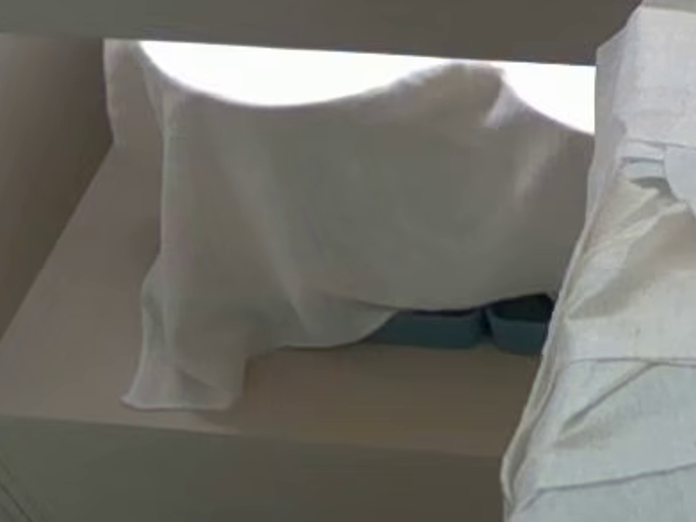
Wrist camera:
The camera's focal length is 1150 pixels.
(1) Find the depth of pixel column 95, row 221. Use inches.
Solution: 41in.
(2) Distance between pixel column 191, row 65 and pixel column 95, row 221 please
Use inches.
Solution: 12in.
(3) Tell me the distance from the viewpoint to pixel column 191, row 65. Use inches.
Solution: 31in.
